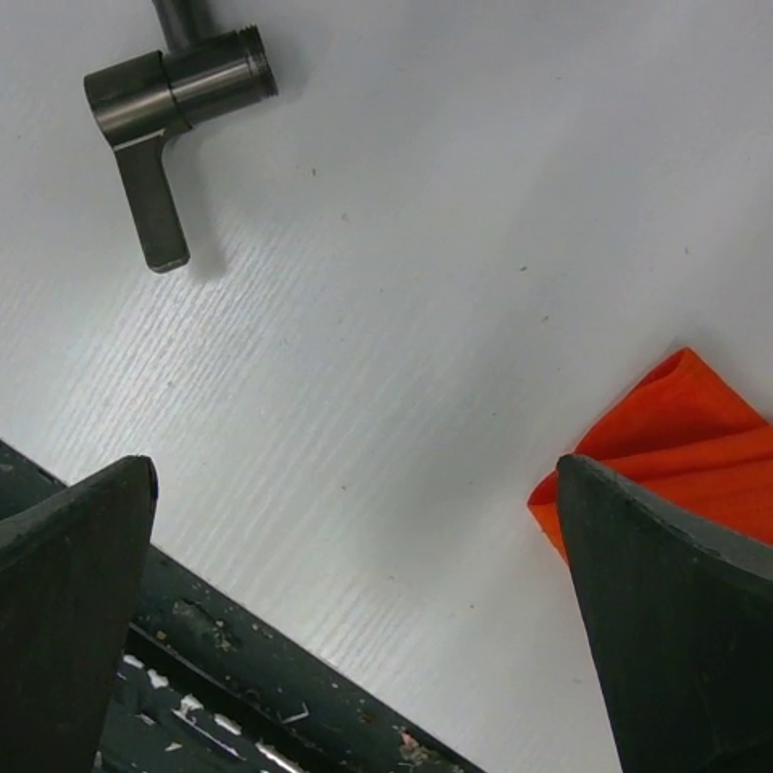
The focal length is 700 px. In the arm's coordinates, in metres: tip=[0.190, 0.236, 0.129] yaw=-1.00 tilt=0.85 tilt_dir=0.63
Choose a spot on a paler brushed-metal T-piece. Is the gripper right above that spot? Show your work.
Paler brushed-metal T-piece: pixel (160, 92)
Where the gripper would land: (377, 421)
Offset right in the picture ≈ -0.074 m
Offset up in the picture ≈ 0.118 m
Picture right, in the arm's axes = (cos(yaw), sin(yaw)) = (cos(-1.00), sin(-1.00)) = (0.540, -0.841)
Picture up, in the arm's axes = (-sin(yaw), cos(yaw)) = (0.841, 0.540)
Move = offset right · picture right + offset up · picture up = -0.074 · (0.540, -0.841) + 0.118 · (0.841, 0.540) = (0.059, 0.126) m
Target = tip + move = (0.190, 0.236) + (0.059, 0.126) = (0.249, 0.362) m
Length of the move = √(0.059² + 0.126²) = 0.139 m
Lined up (within 0.02 m)? 0.139 ≥ 0.02, so no
